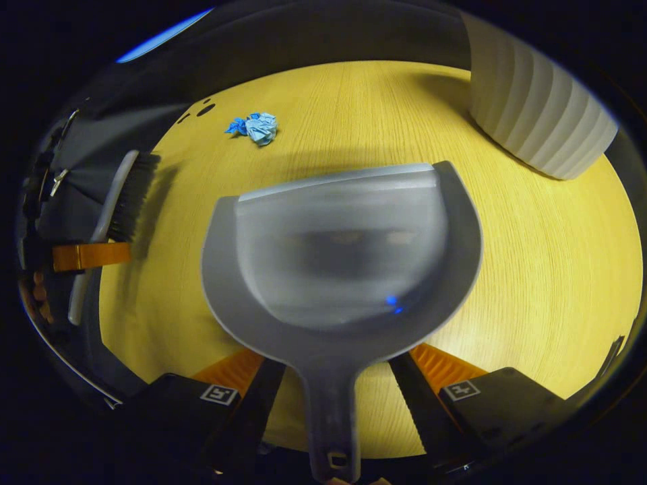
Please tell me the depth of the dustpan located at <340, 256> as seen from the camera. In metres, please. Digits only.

0.154

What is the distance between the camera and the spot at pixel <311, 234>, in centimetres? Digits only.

16.5

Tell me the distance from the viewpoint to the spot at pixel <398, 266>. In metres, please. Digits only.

0.142

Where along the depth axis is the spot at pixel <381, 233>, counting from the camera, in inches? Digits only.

6.0

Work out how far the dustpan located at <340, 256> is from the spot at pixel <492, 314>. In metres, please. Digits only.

0.127

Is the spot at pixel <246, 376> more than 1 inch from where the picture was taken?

yes

